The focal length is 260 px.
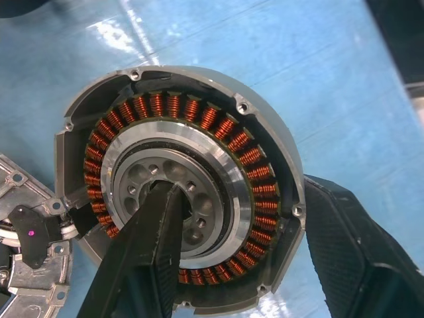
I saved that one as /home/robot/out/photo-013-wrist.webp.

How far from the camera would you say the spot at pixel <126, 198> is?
3.9 inches
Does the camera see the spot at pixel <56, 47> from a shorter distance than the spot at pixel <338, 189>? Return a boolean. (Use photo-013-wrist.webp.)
false
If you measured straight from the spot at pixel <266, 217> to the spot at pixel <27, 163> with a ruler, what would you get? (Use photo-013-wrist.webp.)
4.5 inches
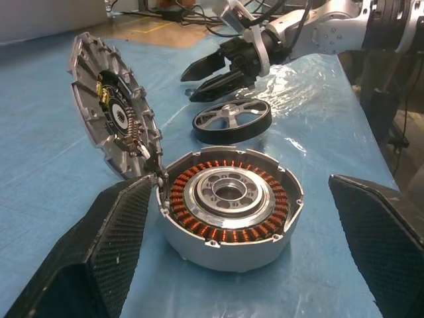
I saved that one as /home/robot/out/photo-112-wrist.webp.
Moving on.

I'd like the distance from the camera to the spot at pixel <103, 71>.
5.8 inches
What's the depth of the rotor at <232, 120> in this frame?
10.2 inches
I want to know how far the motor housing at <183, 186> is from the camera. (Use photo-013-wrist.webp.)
3.5 inches
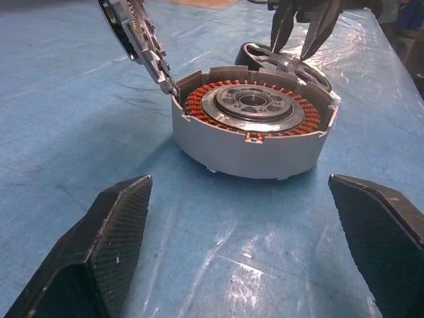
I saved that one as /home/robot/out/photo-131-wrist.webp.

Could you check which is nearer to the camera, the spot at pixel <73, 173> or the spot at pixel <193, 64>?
the spot at pixel <73, 173>
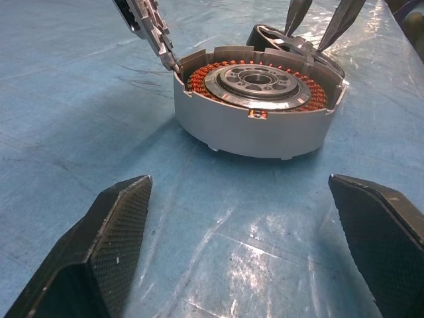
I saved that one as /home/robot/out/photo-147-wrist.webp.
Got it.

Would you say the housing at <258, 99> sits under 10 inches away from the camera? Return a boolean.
true
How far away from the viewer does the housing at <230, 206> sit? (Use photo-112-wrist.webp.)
6.2 inches
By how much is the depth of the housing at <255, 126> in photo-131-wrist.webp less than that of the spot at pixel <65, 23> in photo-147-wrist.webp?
7.5 inches
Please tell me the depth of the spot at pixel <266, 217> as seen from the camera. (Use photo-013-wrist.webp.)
3.5 inches
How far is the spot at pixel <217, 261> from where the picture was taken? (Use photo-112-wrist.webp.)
5.5 inches
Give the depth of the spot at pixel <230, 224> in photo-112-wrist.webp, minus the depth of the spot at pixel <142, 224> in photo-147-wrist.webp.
2.0 inches
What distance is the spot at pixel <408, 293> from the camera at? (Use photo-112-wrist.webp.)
2.4 inches
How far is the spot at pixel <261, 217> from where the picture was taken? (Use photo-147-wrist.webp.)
4.4 inches
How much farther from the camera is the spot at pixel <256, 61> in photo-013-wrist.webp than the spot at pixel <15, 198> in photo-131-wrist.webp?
0.9 inches
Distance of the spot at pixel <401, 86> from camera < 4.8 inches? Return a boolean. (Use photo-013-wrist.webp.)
false
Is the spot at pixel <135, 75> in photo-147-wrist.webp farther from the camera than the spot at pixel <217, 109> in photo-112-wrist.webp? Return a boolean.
false
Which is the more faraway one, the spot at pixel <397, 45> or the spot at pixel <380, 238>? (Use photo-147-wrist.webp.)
the spot at pixel <397, 45>
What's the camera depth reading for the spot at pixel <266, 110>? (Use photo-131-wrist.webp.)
5.7 inches
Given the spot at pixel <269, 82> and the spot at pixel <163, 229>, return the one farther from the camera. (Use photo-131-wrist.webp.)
the spot at pixel <269, 82>
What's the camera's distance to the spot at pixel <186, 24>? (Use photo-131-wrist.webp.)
16.8 inches
